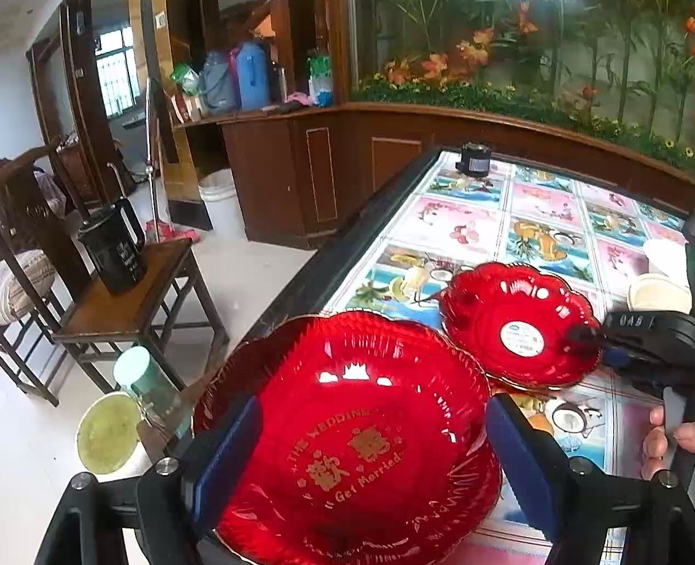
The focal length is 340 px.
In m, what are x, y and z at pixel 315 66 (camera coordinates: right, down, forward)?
(-0.152, -0.929, 1.238)

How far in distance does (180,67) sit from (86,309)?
141.1 centimetres

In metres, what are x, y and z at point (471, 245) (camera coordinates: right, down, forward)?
(0.157, -0.049, 0.410)

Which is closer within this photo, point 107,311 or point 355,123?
point 107,311

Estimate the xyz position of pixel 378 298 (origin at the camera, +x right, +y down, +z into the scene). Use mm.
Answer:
(32, 17, 346)

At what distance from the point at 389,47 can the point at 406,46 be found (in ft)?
0.258

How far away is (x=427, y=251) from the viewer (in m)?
0.406

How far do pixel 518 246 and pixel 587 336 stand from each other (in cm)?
20.1

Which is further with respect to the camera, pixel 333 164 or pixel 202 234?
pixel 202 234

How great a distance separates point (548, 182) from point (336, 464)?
2.081ft

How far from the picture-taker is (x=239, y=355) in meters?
0.242

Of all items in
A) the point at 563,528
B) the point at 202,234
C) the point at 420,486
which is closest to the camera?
the point at 563,528

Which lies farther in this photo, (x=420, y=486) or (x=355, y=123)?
(x=355, y=123)

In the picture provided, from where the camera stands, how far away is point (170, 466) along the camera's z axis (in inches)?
2.77

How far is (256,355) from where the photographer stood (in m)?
0.249

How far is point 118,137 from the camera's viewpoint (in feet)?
9.952

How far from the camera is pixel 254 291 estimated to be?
5.028 ft

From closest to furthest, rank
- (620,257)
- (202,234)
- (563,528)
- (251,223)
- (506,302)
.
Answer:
(563,528)
(506,302)
(620,257)
(251,223)
(202,234)

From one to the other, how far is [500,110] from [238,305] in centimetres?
138.9

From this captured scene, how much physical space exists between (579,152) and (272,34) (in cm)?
150.3

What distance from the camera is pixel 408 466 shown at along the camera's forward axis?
206 millimetres

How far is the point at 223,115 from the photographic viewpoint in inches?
57.88

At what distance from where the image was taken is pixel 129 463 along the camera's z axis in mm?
543
